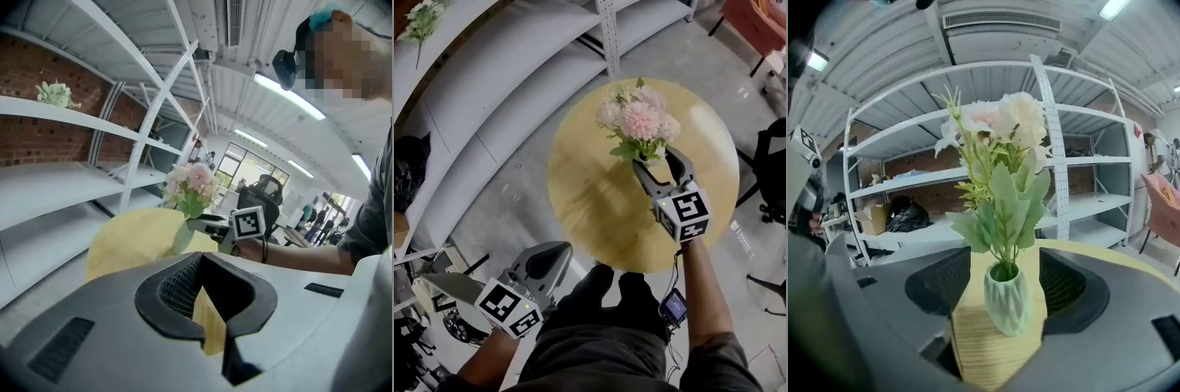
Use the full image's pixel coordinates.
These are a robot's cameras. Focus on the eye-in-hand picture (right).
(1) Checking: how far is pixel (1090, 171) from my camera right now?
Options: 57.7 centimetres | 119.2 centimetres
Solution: 119.2 centimetres
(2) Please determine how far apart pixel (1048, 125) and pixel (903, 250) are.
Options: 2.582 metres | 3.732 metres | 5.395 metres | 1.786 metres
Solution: 1.786 metres
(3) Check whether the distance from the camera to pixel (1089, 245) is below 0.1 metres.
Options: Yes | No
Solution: No
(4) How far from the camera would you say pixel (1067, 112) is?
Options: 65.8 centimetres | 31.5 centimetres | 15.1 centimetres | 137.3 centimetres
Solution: 65.8 centimetres
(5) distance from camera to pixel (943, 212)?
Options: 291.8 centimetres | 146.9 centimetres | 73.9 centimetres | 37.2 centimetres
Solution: 146.9 centimetres
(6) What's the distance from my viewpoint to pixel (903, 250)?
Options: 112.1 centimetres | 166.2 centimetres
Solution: 112.1 centimetres
